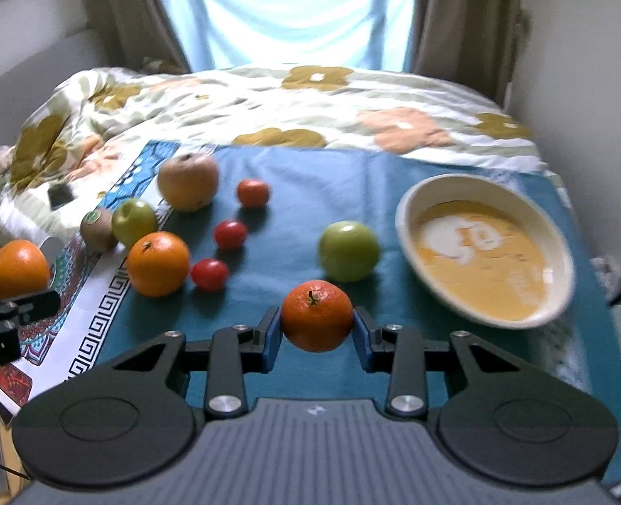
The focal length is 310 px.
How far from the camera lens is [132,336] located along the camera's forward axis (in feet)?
0.776

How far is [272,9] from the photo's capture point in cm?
118.9

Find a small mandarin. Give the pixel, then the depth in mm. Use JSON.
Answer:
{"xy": [315, 315], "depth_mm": 121}

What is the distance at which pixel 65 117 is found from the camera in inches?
28.45

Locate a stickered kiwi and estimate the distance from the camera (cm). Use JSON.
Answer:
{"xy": [96, 230], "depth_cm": 27.8}

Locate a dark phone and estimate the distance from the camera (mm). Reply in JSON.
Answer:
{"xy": [60, 195], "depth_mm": 673}

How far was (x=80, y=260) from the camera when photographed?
0.289 metres

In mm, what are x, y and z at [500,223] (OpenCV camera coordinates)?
(223, -32, 312)

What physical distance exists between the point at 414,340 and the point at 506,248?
10.75 inches

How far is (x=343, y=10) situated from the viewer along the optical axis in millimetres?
1171

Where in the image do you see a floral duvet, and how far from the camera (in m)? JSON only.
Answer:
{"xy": [311, 105], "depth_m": 0.921}

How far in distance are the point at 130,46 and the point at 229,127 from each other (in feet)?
3.783

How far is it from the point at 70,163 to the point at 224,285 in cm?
89.8

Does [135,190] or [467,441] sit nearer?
[467,441]

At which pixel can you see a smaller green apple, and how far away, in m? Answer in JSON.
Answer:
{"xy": [134, 222], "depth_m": 0.273}

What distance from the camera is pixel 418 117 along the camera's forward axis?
34.23 inches

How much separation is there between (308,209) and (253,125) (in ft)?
2.106

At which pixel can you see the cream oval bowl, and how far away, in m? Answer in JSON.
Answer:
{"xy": [410, 205], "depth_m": 0.295}

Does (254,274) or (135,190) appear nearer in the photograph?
(254,274)

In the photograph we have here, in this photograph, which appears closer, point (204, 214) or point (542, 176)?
point (204, 214)

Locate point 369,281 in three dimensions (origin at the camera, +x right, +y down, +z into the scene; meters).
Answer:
(0.052, 0.026, 0.272)

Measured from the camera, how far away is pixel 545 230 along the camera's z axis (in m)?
0.279

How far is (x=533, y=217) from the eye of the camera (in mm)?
294
